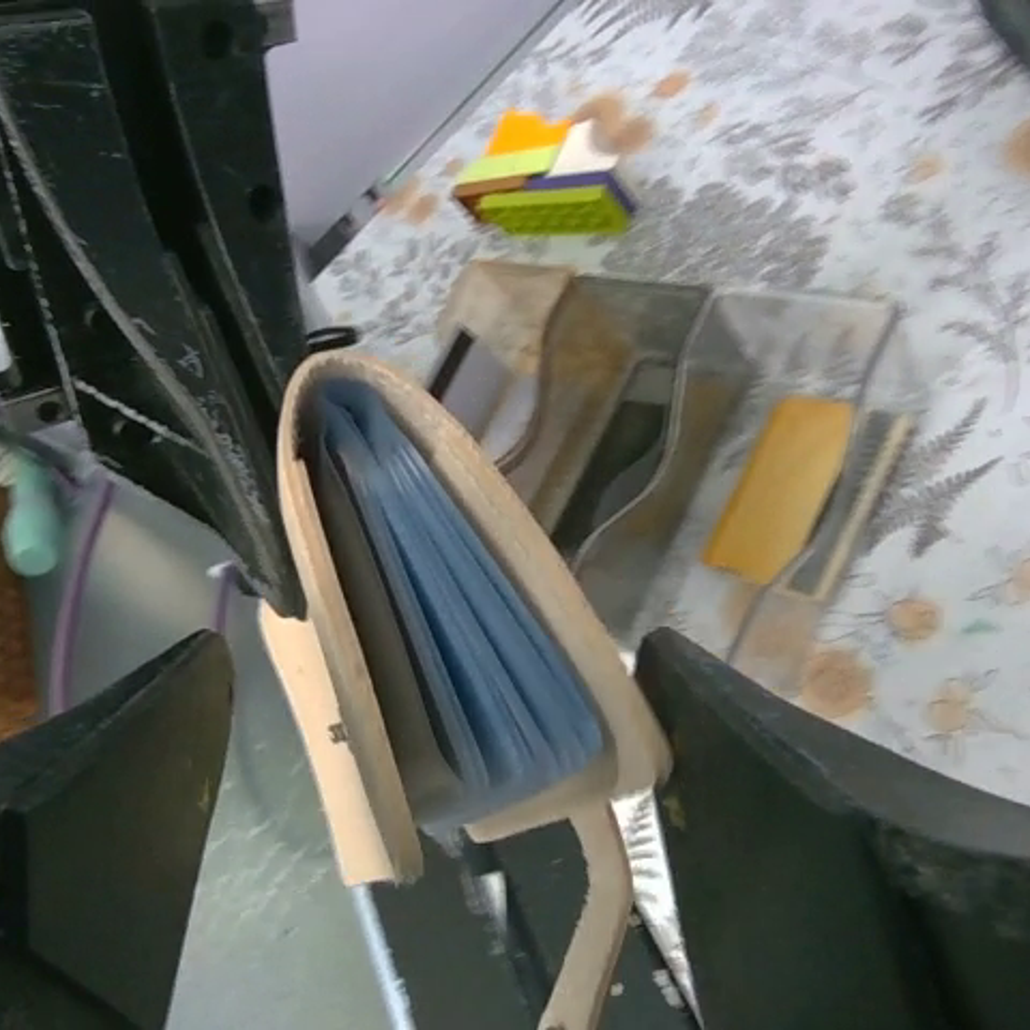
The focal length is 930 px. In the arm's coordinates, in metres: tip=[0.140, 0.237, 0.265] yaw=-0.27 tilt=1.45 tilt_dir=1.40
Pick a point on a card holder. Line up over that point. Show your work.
Card holder: at (604, 365)
Spot straight below the gripper: (433, 639)
Offset right in the image ≈ -0.082 m, ignoring height (the point only appears right of the landing spot because of the viewpoint)
Offset up in the image ≈ 0.262 m
Image right, in the arm's axes = (cos(yaw), sin(yaw)) = (cos(-0.27), sin(-0.27)) = (0.964, -0.267)
Image up, in the arm's axes = (-sin(yaw), cos(yaw)) = (0.267, 0.964)
Move = offset right * image right + offset up * image up = -0.082 * (0.964, -0.267) + 0.262 * (0.267, 0.964) = (-0.009, 0.274) m
Goal = tip + move = (0.140, 0.237) + (-0.009, 0.274) = (0.131, 0.511) m
Length of the move = sqrt((-0.009)^2 + 0.274^2) = 0.274 m
Lined up already (within 0.02 m)? 0.274 >= 0.02, so no
